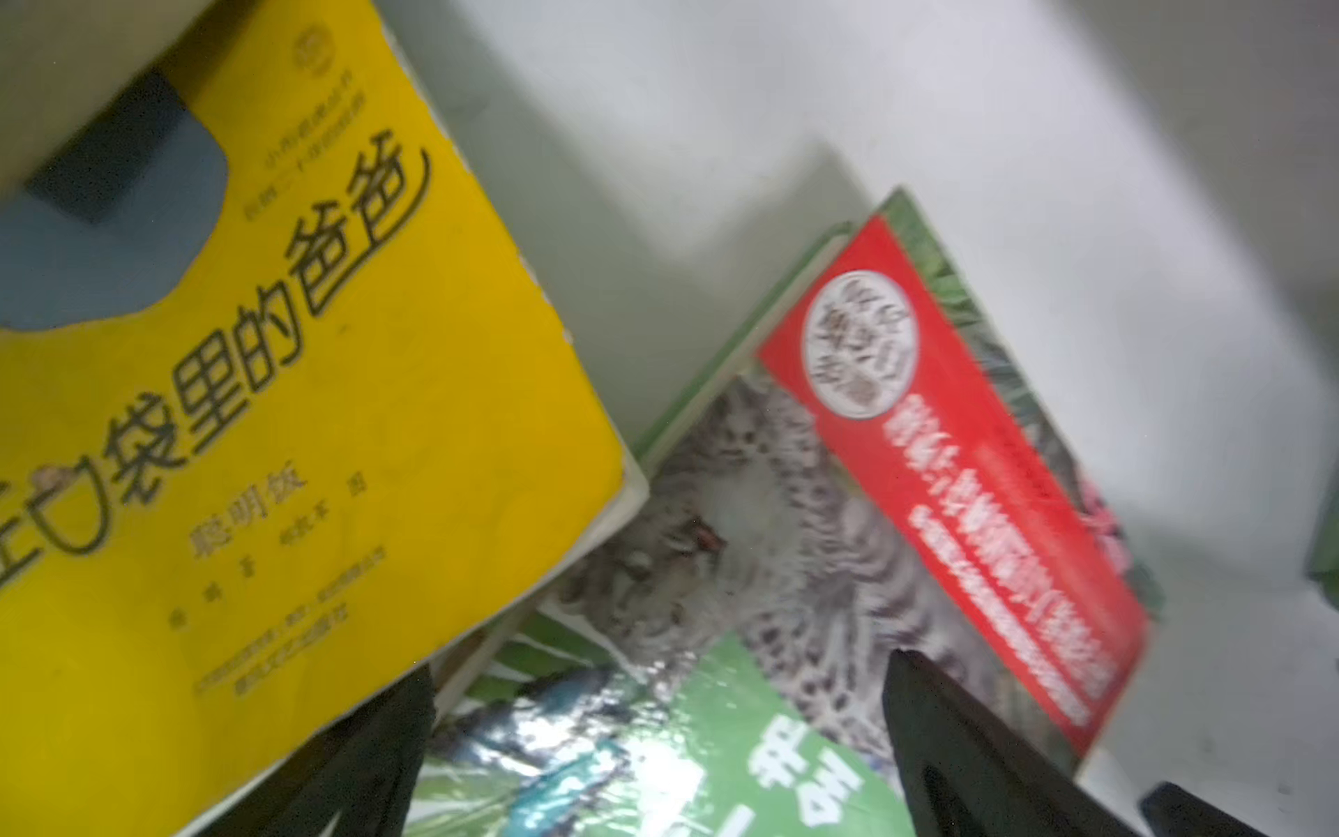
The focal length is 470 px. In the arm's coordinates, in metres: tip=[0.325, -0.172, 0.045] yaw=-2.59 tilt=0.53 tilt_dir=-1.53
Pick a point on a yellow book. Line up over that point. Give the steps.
Yellow book: at (289, 435)
Where the gripper would land: (640, 633)
Error right in the image: about -0.069 m
Error up in the image: about 0.047 m
Image right, in the arm's axes = (cos(yaw), sin(yaw)) = (cos(-2.59), sin(-2.59)) = (-0.852, -0.524)
Image up, in the arm's axes = (-sin(yaw), cos(yaw)) = (0.524, -0.852)
Move = error right * image right + error up * image up = -0.069 * (-0.852, -0.524) + 0.047 * (0.524, -0.852) = (0.083, -0.004) m
New position = tip + move = (0.325, -0.172) + (0.083, -0.004) = (0.408, -0.176) m
Length of the move = sqrt(0.083^2 + (-0.004)^2) = 0.083 m
Lined up before moving (within 0.02 m)? 0.083 >= 0.02, so no
